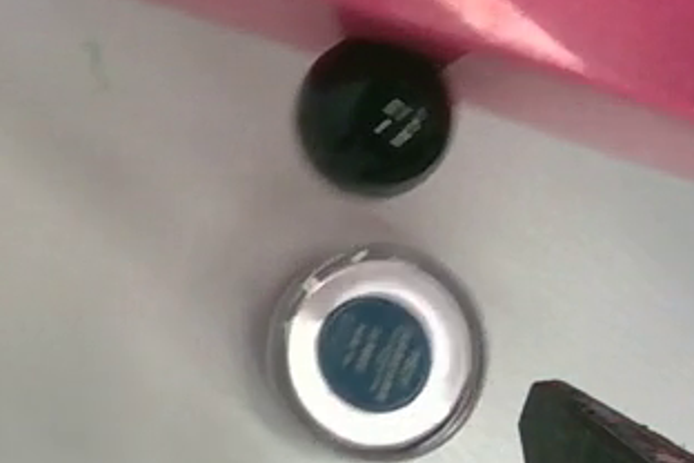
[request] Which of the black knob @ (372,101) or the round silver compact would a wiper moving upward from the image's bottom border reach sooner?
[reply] The round silver compact
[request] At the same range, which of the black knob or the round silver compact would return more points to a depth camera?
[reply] The round silver compact
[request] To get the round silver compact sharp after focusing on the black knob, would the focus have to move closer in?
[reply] No
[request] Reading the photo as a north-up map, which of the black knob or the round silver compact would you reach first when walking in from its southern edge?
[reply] The round silver compact
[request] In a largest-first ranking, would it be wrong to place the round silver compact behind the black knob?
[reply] Yes
